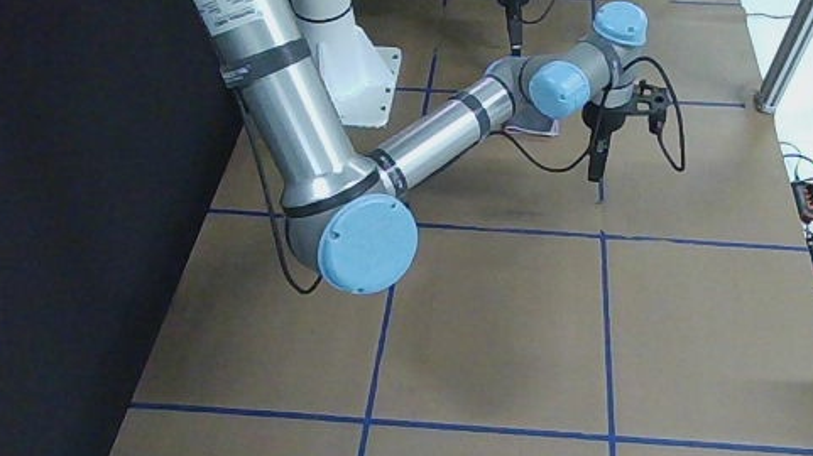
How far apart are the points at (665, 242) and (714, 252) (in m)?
0.094
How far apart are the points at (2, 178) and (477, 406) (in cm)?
74.8
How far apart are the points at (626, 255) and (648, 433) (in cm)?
34.9
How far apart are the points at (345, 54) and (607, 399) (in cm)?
89.8
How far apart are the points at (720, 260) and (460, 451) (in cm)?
61.7
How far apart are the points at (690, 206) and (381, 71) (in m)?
0.754
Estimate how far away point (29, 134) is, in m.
0.862
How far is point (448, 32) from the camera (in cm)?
161.1
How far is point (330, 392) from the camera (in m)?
1.052
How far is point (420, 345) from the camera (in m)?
1.101
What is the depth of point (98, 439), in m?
1.115
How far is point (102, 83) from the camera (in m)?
1.016
